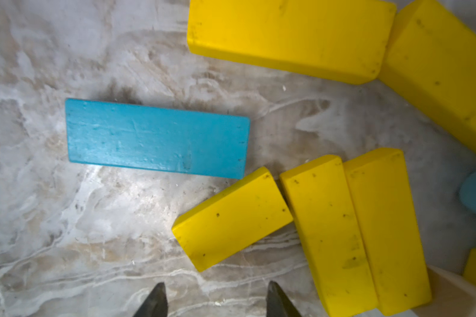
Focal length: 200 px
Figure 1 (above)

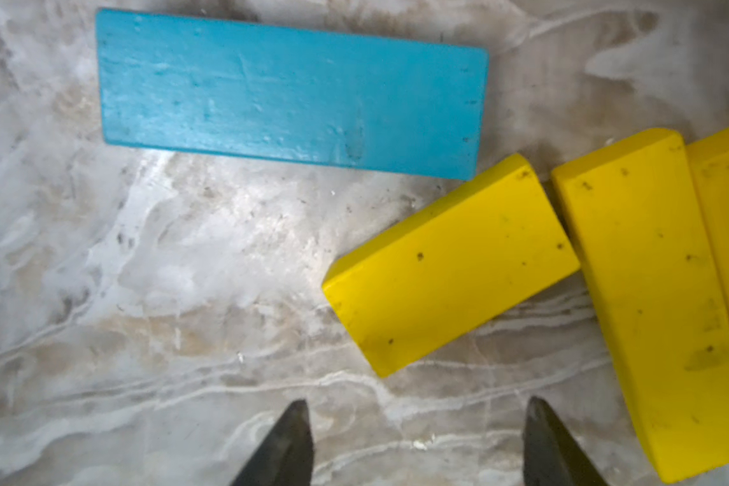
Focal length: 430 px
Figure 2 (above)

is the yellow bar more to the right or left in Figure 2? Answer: right
